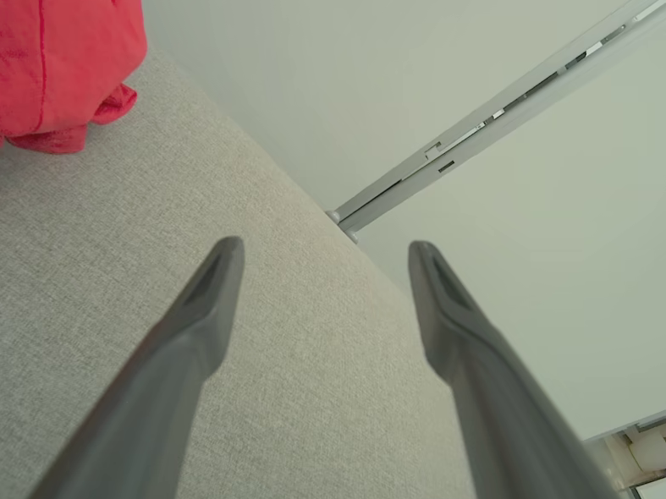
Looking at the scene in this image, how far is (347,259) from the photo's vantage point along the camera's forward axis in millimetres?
485

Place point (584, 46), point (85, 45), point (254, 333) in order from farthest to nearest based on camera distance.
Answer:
point (584, 46) → point (254, 333) → point (85, 45)

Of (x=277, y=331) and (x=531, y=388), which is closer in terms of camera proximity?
(x=531, y=388)

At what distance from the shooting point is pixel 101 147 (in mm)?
259

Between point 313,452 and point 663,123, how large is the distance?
879 mm

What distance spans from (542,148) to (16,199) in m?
0.852

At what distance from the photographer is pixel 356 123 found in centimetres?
80.3

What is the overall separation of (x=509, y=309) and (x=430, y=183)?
40.1 centimetres

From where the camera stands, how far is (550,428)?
0.064m

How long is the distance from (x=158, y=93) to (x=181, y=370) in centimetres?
34.2

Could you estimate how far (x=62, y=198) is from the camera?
21.8cm

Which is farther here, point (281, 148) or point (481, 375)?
point (281, 148)

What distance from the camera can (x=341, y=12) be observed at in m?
0.688

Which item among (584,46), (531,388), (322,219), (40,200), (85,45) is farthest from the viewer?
(584,46)

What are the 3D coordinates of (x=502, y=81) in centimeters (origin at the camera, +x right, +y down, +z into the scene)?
(30.6, -30.5, 74.7)

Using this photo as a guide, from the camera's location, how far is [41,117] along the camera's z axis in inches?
6.03

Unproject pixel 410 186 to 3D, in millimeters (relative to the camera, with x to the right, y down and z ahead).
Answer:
(163, -133, 876)

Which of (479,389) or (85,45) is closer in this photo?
(479,389)

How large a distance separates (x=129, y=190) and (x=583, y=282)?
101.8 centimetres

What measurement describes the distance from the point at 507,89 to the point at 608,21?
0.601 ft

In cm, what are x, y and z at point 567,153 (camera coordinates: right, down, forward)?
(45.6, -18.8, 81.4)

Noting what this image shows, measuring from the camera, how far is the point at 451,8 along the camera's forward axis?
2.233 feet

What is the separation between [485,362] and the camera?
0.075 m
